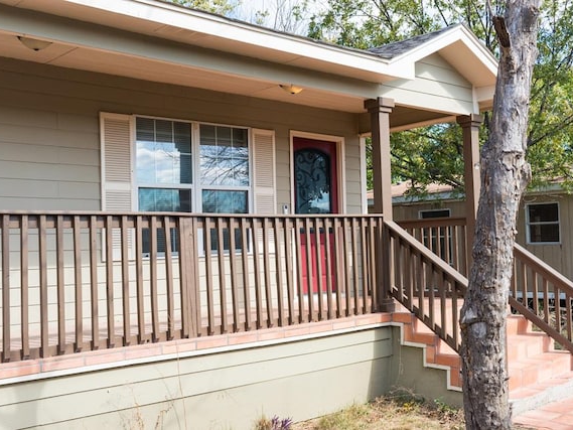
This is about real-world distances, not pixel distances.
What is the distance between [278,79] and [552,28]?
7.94m

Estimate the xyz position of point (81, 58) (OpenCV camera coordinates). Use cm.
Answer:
(-177, -134, 550)

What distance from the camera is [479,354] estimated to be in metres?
3.07

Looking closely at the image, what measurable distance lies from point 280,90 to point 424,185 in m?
6.62

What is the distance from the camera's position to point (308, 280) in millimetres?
5226

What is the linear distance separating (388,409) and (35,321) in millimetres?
3090

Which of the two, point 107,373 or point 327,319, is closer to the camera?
point 107,373

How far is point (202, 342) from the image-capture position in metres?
4.71

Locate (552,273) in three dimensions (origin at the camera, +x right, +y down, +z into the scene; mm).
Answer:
(2606, 573, 6328)

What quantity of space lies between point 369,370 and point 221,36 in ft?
10.4

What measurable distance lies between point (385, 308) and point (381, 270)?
0.36 metres

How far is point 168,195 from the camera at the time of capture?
6.40 metres

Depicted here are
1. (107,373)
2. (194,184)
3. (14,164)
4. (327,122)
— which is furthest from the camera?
(327,122)

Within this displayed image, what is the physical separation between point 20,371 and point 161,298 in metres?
2.26

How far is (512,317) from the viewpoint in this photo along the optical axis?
666 centimetres

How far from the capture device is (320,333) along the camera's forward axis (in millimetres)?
5465

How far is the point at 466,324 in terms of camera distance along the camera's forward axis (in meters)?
3.13

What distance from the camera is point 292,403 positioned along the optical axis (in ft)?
17.2

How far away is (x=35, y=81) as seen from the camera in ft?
18.3

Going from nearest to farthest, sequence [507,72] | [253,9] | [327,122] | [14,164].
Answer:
1. [507,72]
2. [14,164]
3. [327,122]
4. [253,9]

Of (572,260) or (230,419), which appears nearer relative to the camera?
(230,419)

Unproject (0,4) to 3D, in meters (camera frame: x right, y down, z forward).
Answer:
(-1.86, -1.37, 4.15)

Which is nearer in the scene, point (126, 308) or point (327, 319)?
point (126, 308)
